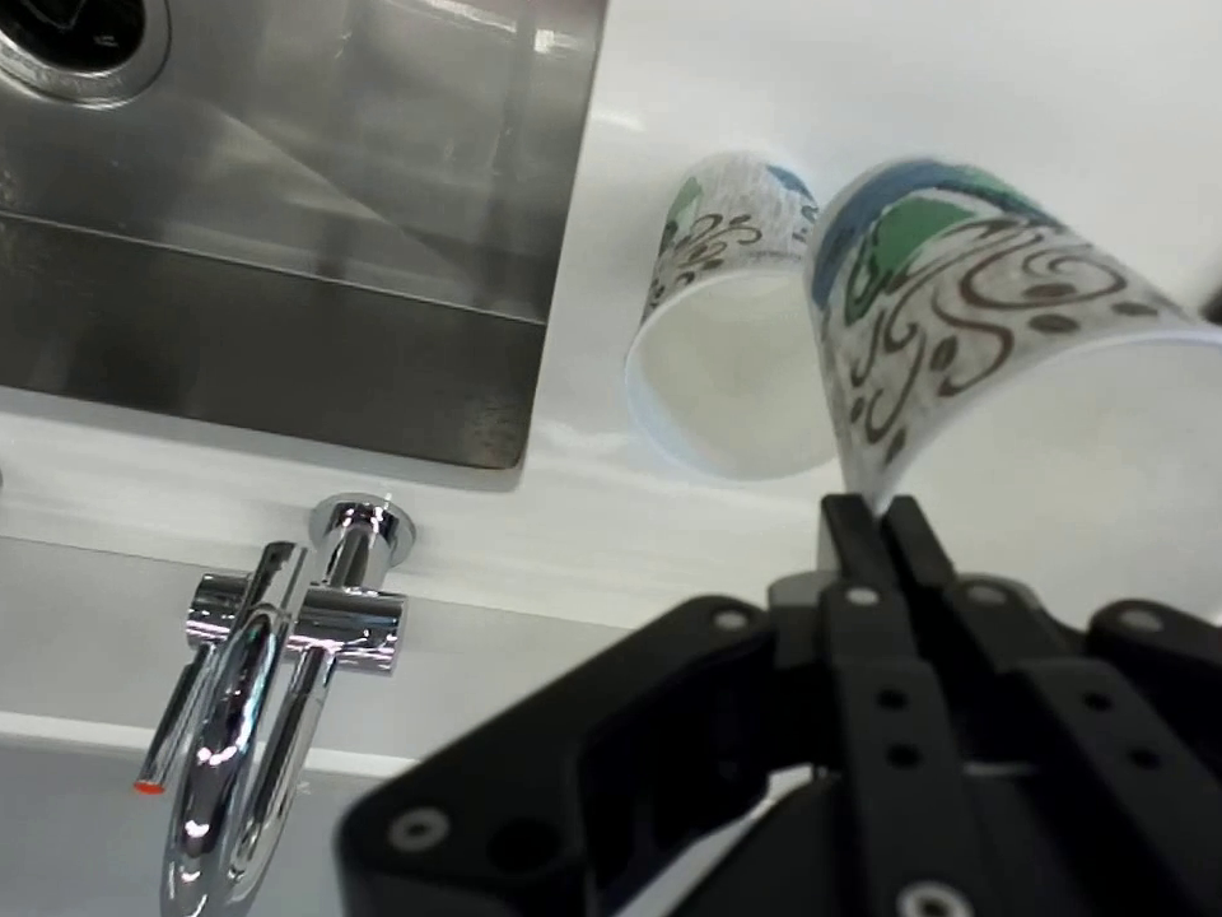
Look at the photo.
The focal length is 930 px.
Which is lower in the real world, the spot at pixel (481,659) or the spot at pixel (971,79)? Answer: The spot at pixel (971,79).
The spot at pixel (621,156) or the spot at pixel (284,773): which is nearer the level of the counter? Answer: The spot at pixel (621,156).
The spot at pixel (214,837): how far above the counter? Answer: Roughly 22.1 centimeters.
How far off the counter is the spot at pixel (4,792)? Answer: Roughly 13.3 centimeters.
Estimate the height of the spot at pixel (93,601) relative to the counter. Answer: Roughly 3.5 centimeters.
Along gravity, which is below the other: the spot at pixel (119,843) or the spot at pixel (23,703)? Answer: The spot at pixel (23,703).
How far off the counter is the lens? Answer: Roughly 35.5 centimeters.
